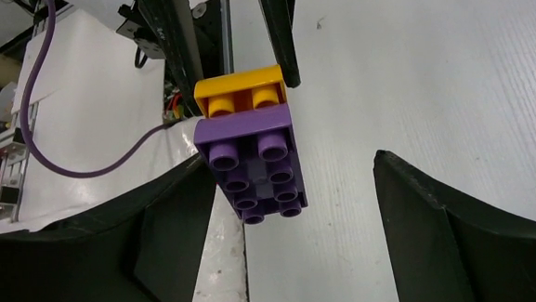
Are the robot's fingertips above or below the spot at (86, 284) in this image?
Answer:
above
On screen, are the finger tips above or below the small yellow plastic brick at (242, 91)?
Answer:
below
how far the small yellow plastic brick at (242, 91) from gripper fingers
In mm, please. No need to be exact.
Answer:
around 37 millimetres
